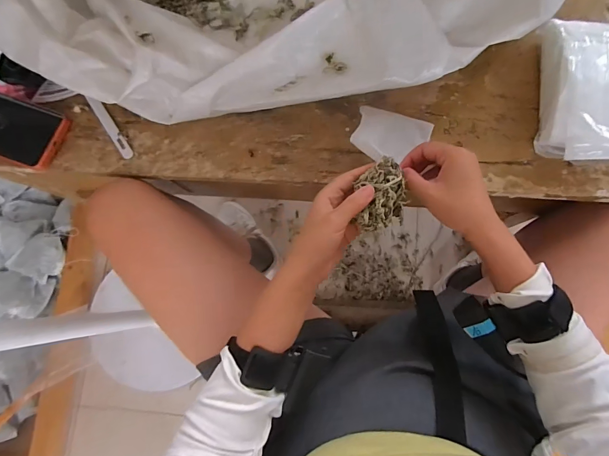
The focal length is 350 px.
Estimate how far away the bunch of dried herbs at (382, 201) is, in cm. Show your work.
Opposite edges: (384, 157), (384, 228)
Real span ≈ 7.1 cm
Span in the image = 228 − 157 = 71 px
Distance from the camera = focal length × real span ÷ span in the image = 350 × 7.1 ÷ 71 = 35.0 cm
